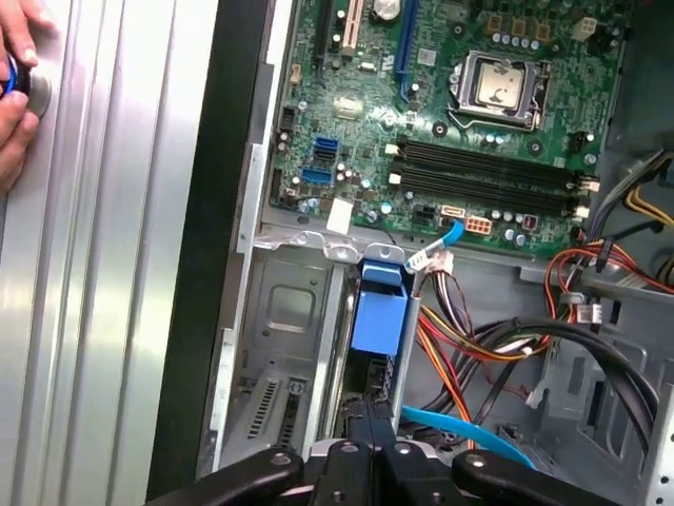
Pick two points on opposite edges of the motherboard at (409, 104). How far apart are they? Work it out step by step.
Actual size ≈ 25.3 cm
Opposite edges: (283, 87), (605, 131)
Size in pixels = √((605 - 283)² + (131 - 87)²) = 325 px
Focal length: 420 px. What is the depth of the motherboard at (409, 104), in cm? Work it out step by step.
Distance from the camera = focal length · actual size / size in pixels = 420 · 25.3 / 325 = 32.7 cm
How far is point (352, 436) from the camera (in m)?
0.13
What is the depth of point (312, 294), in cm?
34.4
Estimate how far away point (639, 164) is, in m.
0.32
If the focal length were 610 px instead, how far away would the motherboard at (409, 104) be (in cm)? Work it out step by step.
Distance from the camera = focal length · actual size / size in pixels = 610 · 25.3 / 325 = 47.5 cm
